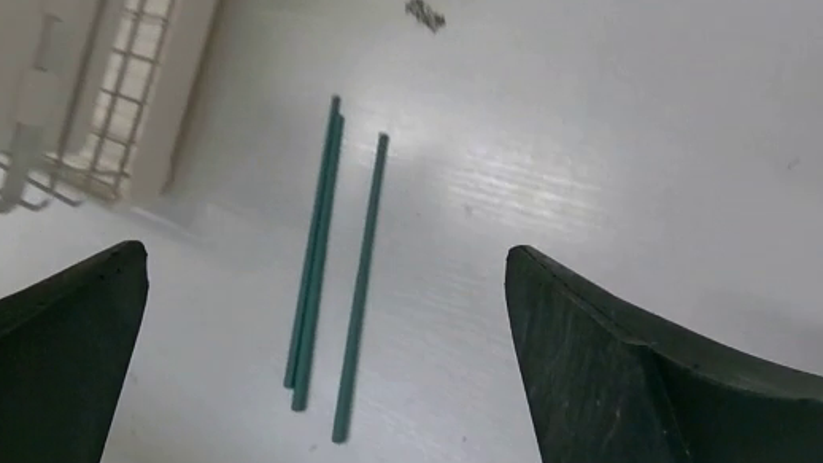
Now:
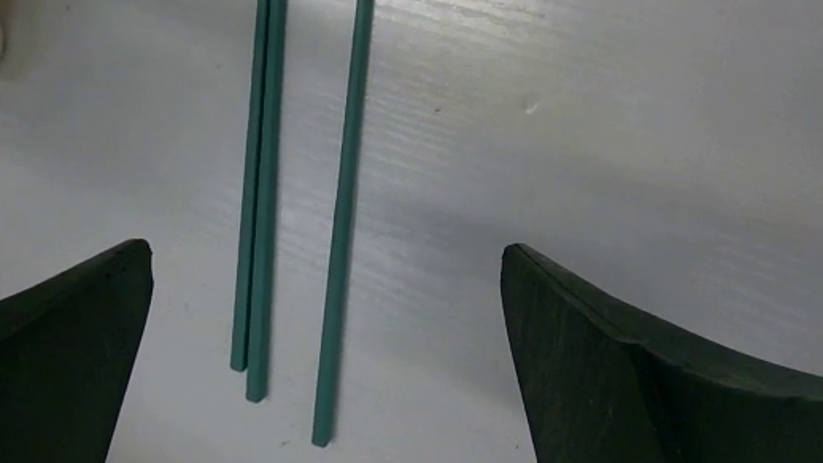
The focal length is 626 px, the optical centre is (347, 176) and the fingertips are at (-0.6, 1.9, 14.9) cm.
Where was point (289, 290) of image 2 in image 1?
[326, 333]
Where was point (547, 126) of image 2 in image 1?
[478, 224]
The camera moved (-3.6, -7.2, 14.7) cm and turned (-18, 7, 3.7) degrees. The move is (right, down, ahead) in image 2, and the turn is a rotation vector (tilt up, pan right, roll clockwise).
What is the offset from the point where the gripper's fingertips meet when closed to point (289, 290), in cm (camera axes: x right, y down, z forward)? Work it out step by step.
Same point in image 1: (326, 333)
Lens distortion: small
Corrected for the turn = (326, 333) rotated by (18, -7, -3.7) degrees = (254, 137)
Disparity in y = 137 − 290 = -153 px
Pixels from centre = 137 − 176 = -39 px
Depth = (focal length × move down − pixels from centre × move ahead) ÷ disparity = (626 × (-7.2) − (-39) × 14.7) ÷ (-153) = (-4507.2 − (-573.3)) ÷ (-153) = -3933.9 ÷ (-153) = 25.7 cm
Right of the camera = (x − centre x) × depth ÷ focal length = (289 − 347) × 25.7 ÷ 626 = -2.4 cm
Down from the camera = (y − centre y) × depth ÷ focal length = (290 − 176) × 25.7 ÷ 626 = 4.7 cm
From the fingertips = (right, down, depth) − fingertips = (-2.4, 4.7, 25.7) − (-0.6, 1.9, 14.9) = (-1.8, 2.8, 10.8) cm
Between the fingers? no
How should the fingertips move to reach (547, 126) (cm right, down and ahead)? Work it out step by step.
Same point in image 1: (478, 224)
Lens distortion: small
Corrected for the turn = (478, 224) rotated by (18, -7, -3.7) degrees = (398, 19)
Disparity in x = 398 − 547 = -149 px
Pixels from centre = 398 − 347 = 51 px
Depth = (focal length × move right − pixels from centre × move ahead) ÷ disparity = (626 × (-3.6) − 51 × 14.7) ÷ (-149) = (-2253.6 − 749.7) ÷ (-149) = -3003.3 ÷ (-149) = 20.2 cm
Right of the camera = (x − centre x) × depth ÷ focal length = (547 − 347) × 20.2 ÷ 626 = 6.5 cm
Down from the camera = (y − centre y) × depth ÷ focal length = (126 − 176) × 20.2 ÷ 626 = -1.6 cm
From the fingertips = (right, down, depth) − fingertips = (6.5, -1.6, 20.2) − (-0.6, 1.9, 14.9) = (7.1, -3.5, 5.3) cm
Between the fingers? no
